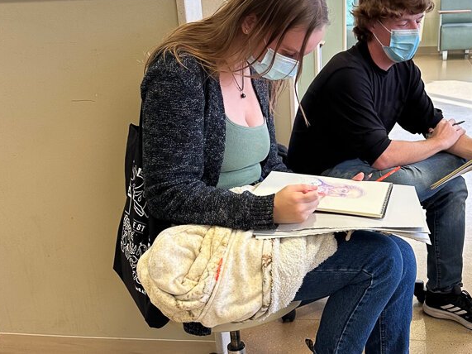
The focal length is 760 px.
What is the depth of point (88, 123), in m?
1.951
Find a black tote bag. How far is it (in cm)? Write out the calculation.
Position in the image: (136, 230)
Edge pixels: (131, 124), (148, 324)
Size in pixels = √((148 - 131)² + (324 - 124)²) = 201 px
True size ≈ 44.7 cm
Distance = focal length · true size / size in pixels = 760 · 44.7 / 201 = 169.0 cm
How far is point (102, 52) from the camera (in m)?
1.887
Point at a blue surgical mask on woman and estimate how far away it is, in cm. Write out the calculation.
Position in the image: (277, 67)
Edge pixels: (249, 61), (297, 69)
Size in pixels = √((297 - 249)² + (69 - 61)²) = 49 px
True size ≈ 11.0 cm
Distance = focal length · true size / size in pixels = 760 · 11.0 / 49 = 170.6 cm
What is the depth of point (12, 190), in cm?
200.5
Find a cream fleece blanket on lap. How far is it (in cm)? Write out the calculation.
Position in the image: (226, 273)
Edge pixels: (140, 279), (334, 251)
Size in pixels = √((334 - 140)² + (279 - 251)²) = 196 px
True size ≈ 39.9 cm
Distance = focal length · true size / size in pixels = 760 · 39.9 / 196 = 154.7 cm
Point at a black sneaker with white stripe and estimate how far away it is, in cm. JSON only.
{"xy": [460, 310], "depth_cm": 226.6}
